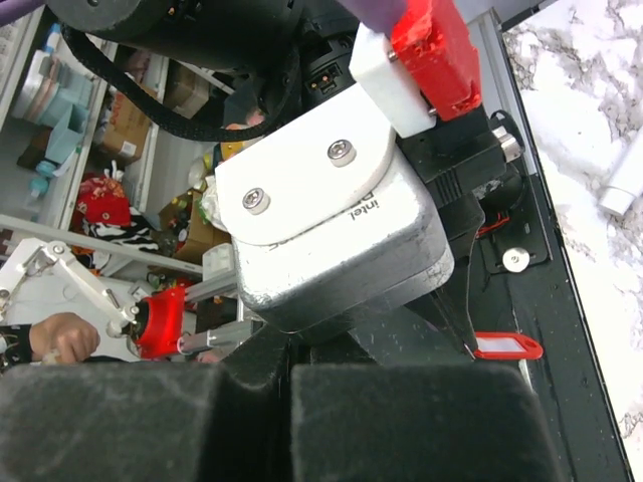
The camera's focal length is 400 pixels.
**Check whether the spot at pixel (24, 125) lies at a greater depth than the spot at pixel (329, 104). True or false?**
True.

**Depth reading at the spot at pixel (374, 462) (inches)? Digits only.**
1.2

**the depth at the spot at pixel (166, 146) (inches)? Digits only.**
99.5

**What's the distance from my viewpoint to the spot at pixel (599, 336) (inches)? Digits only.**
15.1

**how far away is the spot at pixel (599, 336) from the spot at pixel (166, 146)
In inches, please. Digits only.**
102.4

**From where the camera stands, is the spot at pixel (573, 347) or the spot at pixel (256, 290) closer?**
spot at pixel (256, 290)

